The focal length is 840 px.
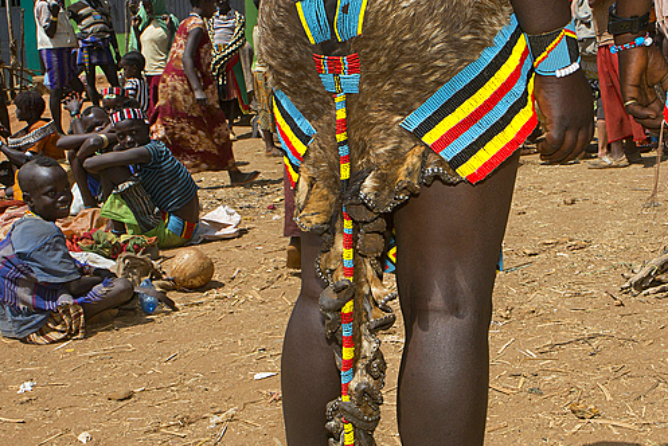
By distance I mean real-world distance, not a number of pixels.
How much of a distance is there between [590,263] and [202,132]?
199 inches

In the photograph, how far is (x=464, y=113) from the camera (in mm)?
1688

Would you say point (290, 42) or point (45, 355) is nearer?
point (290, 42)

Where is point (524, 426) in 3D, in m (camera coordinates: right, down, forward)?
(0.68, 0.73, 2.94)

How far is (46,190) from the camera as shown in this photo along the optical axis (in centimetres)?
491

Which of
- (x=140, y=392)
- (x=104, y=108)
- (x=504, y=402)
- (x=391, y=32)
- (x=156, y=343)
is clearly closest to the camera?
(x=391, y=32)

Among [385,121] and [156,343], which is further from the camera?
[156,343]

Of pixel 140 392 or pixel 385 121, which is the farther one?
pixel 140 392

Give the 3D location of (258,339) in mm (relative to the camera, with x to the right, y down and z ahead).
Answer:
(-362, 574, 4224)

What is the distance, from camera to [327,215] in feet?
5.96

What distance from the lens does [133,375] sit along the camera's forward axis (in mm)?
3956

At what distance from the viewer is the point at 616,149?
27.1ft

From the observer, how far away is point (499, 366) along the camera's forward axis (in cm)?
347

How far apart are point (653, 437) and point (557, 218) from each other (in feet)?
11.0

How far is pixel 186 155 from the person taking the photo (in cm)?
890

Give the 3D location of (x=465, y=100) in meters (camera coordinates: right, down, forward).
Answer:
(0.27, -0.25, 1.69)

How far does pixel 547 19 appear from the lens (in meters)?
1.66

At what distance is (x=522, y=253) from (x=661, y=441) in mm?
2450

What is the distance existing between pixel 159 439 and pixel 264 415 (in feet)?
1.28

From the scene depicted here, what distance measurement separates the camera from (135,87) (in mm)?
9712

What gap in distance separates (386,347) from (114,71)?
9728mm

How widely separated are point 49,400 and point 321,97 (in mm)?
2495

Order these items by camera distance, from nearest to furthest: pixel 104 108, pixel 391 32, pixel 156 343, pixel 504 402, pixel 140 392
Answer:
pixel 391 32
pixel 504 402
pixel 140 392
pixel 156 343
pixel 104 108
